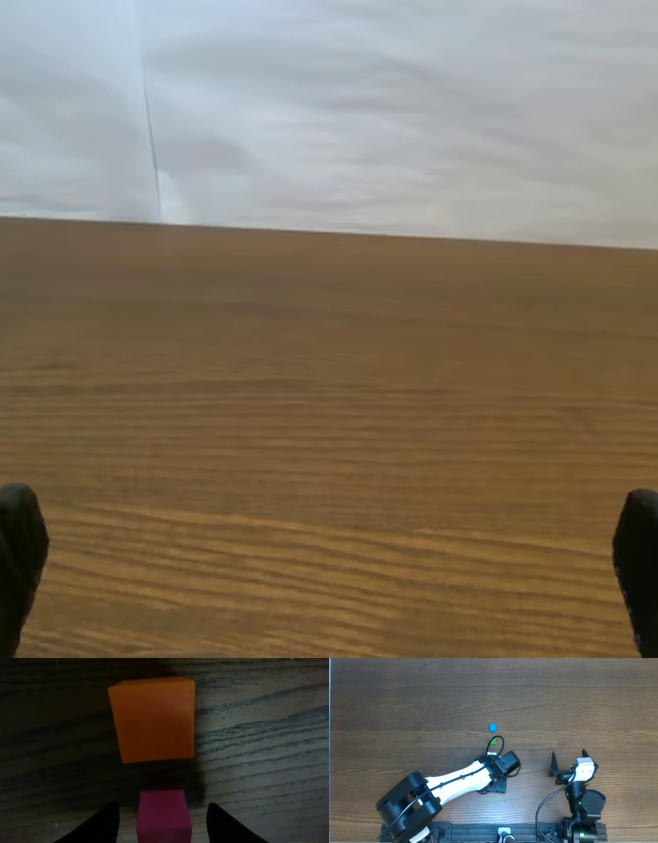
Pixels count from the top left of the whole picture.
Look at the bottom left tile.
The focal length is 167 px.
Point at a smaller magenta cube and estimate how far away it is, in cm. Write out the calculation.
Position in the image: (164, 815)
Endpoints: (138, 816), (189, 816)
Apparent span = 189 − 138 = 51 px
True span ≈ 2.5 cm
Depth = focal length × true span / apparent span = 167 × 2.5 / 51 = 8.2 cm
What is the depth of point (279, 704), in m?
0.079
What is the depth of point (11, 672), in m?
0.069
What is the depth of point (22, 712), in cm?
7.6
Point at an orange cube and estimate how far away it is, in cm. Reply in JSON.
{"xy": [153, 718], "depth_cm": 5.3}
